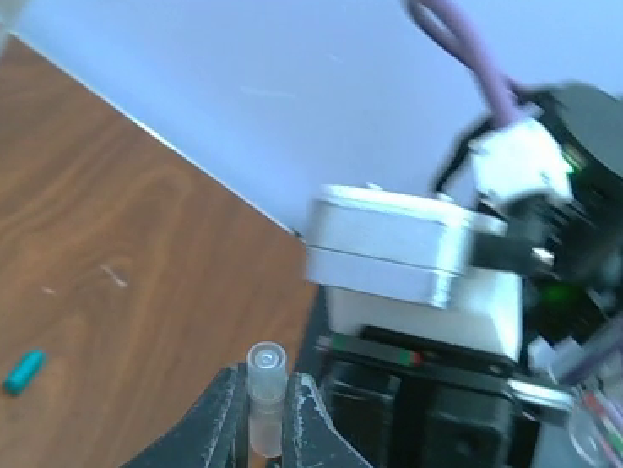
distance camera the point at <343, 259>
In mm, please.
167 mm, roughly.
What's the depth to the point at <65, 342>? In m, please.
Roughly 0.456 m from the viewpoint.
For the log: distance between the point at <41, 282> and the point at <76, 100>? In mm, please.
Roughly 260 mm.
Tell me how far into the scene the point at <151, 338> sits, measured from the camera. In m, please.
0.508 m from the camera.
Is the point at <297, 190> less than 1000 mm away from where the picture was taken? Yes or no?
yes
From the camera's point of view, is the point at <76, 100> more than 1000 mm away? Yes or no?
no
